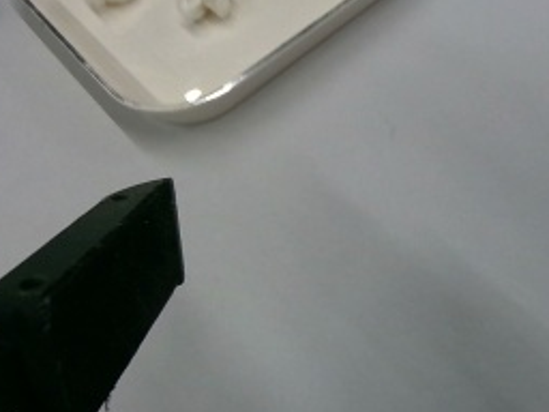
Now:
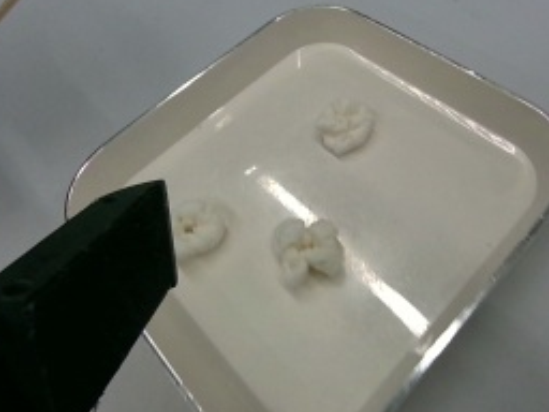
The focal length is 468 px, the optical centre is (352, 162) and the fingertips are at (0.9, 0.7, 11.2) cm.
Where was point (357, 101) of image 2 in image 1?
out of view
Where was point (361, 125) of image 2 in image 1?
out of view
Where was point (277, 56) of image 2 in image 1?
out of view
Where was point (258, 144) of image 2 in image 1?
out of view
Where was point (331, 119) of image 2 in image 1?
out of view
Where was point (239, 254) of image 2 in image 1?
[149, 8]
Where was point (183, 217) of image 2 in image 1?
out of view
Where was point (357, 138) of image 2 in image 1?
out of view
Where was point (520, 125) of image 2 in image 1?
out of view
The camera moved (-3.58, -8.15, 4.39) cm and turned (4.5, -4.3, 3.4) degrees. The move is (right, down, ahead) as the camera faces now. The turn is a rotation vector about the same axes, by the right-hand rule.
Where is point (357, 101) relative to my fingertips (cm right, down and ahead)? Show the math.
Same point in image 1: out of view, so can't triangulate
Estimated depth: about 19.4 cm
Right of the camera = (x - centre x) * depth / focal length = (357 - 352) * 19.4 / 468 = 0.2 cm
Down from the camera = (y - centre y) * depth / focal length = (101 - 162) * 19.4 / 468 = -2.5 cm
Offset = (right, down, depth) - fingertips = (0.2, -2.5, 19.4) - (0.9, 0.7, 11.2) = (-0.7, -3.2, 8.2) cm
Between the fingers? no
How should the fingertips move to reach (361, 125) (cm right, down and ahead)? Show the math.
Same point in image 1: out of view, so can't triangulate
Estimated depth: about 18.8 cm
Right of the camera = (x - centre x) * depth / focal length = (361 - 352) * 18.8 / 468 = 0.4 cm
Down from the camera = (y - centre y) * depth / focal length = (125 - 162) * 18.8 / 468 = -1.5 cm
Offset = (right, down, depth) - fingertips = (0.4, -1.5, 18.8) - (0.9, 0.7, 11.2) = (-0.5, -2.2, 7.6) cm
Between the fingers? no
